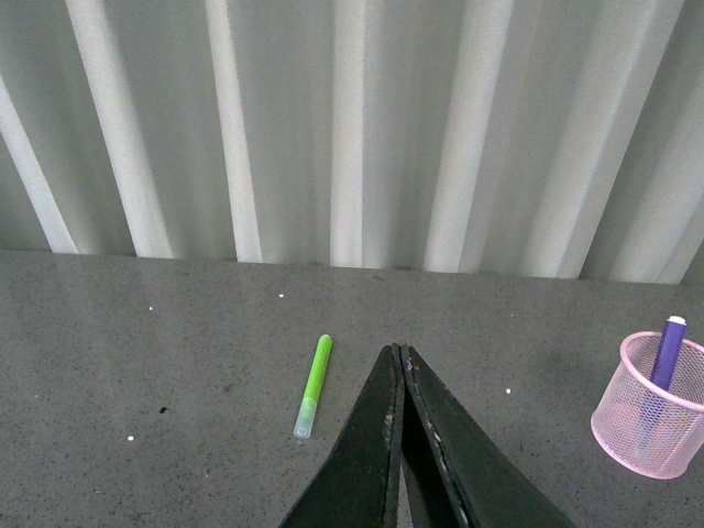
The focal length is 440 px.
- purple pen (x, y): [668, 350]
